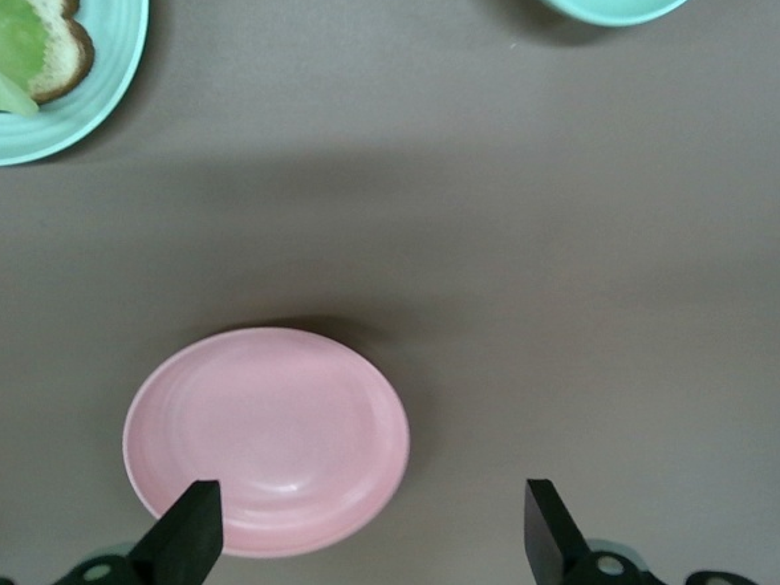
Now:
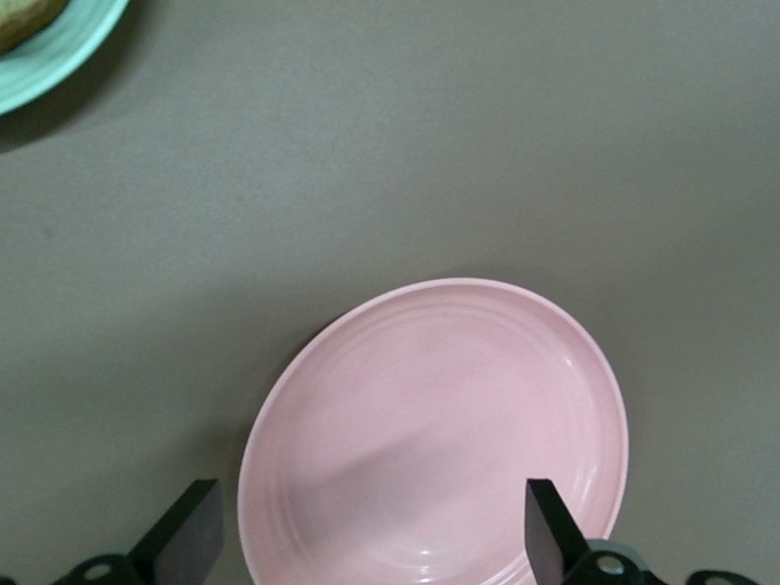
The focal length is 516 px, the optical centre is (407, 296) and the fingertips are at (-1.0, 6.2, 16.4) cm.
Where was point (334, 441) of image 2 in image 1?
[199, 403]
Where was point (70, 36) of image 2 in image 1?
[78, 107]
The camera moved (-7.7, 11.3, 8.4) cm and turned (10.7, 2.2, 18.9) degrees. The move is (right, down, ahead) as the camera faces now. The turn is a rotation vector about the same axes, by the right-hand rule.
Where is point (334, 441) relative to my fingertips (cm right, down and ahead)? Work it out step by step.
In image 1: (199, 403)
Lens distortion: small
Corrected for the turn = (199, 403) rotated by (-10.7, -2.2, -18.9) degrees = (227, 582)
Shift in y = 582 − 441 = 141 px
Pixels from centre = 582 − 296 = 286 px
Depth = (focal length × move down − pixels from centre × move ahead) ÷ shift = (516 × 11.3 − 286 × 8.4) ÷ 141 = (5830.8 − 2402.4) ÷ 141 = 3428.4 ÷ 141 = 24.3 cm
Right of the camera = (x − centre x) × depth ÷ focal length = (334 − 407) × 24.3 ÷ 516 = -3.4 cm
Down from the camera = (y − centre y) × depth ÷ focal length = (441 − 296) × 24.3 ÷ 516 = 6.8 cm
From the fingertips = (right, down, depth) − fingertips = (-3.4, 6.8, 24.3) − (-1.0, 6.2, 16.4) = (-2.4, 0.6, 7.9) cm
Between the fingers? no
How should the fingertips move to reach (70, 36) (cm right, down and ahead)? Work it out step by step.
In image 1: (78, 107)
Lens distortion: small
Corrected for the turn = (78, 107) rotated by (-10.7, -2.2, -18.9) degrees = (32, 322)
Shift in y = 322 − 36 = 286 px
Pixels from centre = 322 − 296 = 26 px
Depth = (focal length × move down − pixels from centre × move ahead) ÷ shift = (516 × 11.3 − 26 × 8.4) ÷ 286 = (5830.8 − 218.4) ÷ 286 = 5612.4 ÷ 286 = 19.6 cm
Right of the camera ≈ -12.9 cm
Down from the camera ≈ -10.0 cm
From the fingertips = (right, down, depth) − fingertips = (-12.9, -10.0, 19.6) − (-1.0, 6.2, 16.4) = (-11.9, -16.2, 3.2) cm
Between the fingers? no
